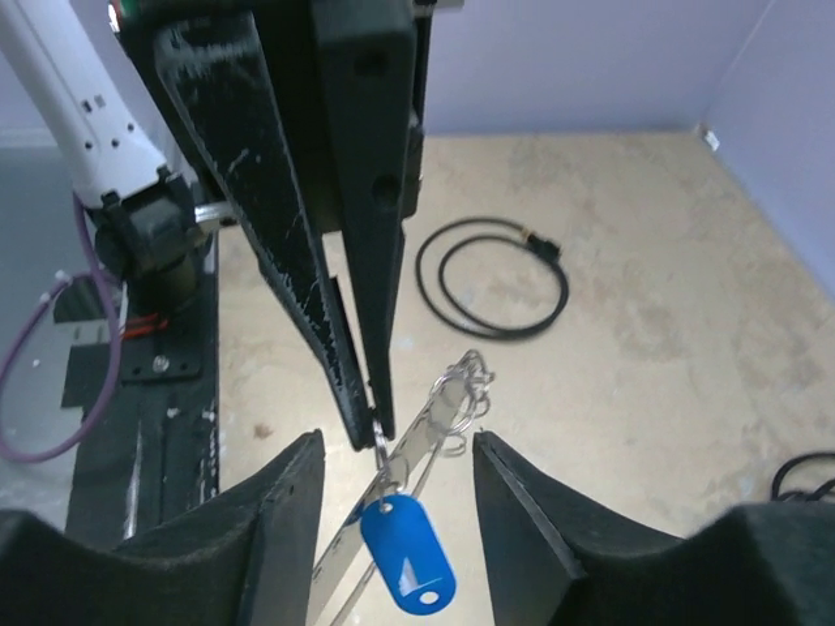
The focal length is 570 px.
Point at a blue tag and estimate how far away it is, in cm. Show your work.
Location: (398, 534)
Endpoints: (377, 569), (438, 542)
Size in the image = sqrt((438 - 377)**2 + (569 - 542)**2) = 67 px
Actual size ~ 2.1 cm
Distance = focal length * actual size / size in the image = 570 * 2.1 / 67 = 17.9 cm
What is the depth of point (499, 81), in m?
0.770
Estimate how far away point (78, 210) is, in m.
0.475
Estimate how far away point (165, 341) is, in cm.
53.0
